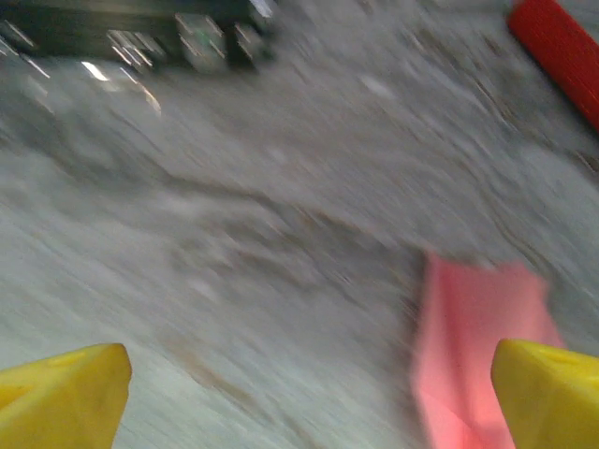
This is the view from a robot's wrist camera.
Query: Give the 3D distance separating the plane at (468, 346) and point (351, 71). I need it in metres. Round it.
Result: About 0.24 m.
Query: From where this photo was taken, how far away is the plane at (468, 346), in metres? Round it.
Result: About 0.25 m.
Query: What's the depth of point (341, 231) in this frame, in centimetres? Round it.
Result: Somewhere near 27 cm.
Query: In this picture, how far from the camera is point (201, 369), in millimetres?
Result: About 226 mm from the camera.
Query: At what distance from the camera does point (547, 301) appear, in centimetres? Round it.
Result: Somewhere near 26 cm.
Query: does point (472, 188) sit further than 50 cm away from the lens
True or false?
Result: False.
